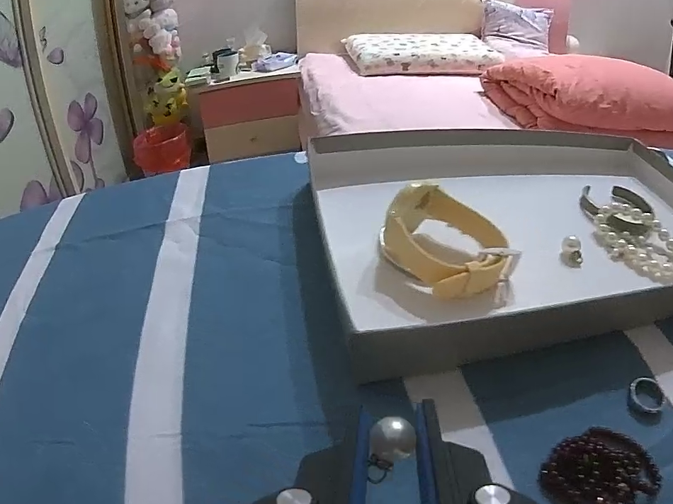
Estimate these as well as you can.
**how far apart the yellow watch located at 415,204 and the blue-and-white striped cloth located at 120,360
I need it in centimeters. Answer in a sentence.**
The direct distance between the yellow watch located at 415,204 and the blue-and-white striped cloth located at 120,360 works out to 18.7 cm.

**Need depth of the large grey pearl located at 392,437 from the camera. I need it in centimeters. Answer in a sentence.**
The depth of the large grey pearl located at 392,437 is 11.1 cm.

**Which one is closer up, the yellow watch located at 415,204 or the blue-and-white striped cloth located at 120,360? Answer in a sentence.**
Comparing the yellow watch located at 415,204 and the blue-and-white striped cloth located at 120,360, the smaller distance from the camera belongs to the blue-and-white striped cloth.

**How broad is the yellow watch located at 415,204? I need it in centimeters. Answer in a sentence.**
A grasp on the yellow watch located at 415,204 requires a jaw opening of about 7.4 cm.

